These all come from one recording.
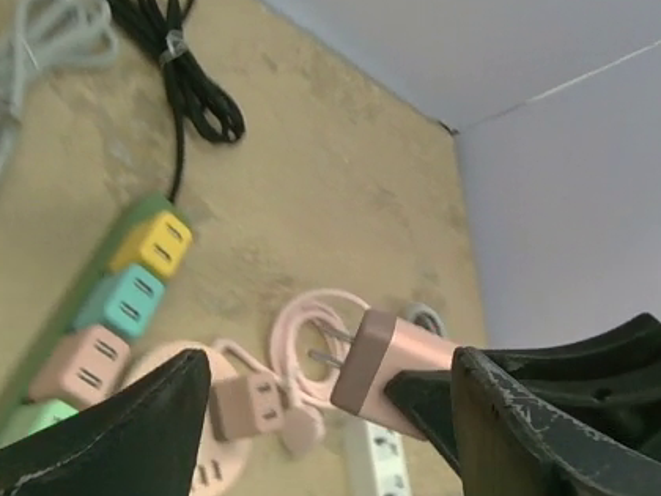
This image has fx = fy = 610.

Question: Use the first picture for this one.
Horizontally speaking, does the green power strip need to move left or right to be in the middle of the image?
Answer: Right.

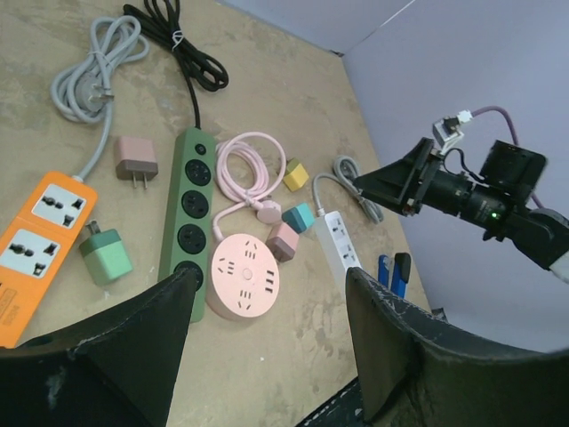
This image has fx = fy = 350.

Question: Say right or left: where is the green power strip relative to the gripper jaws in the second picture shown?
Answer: Left.

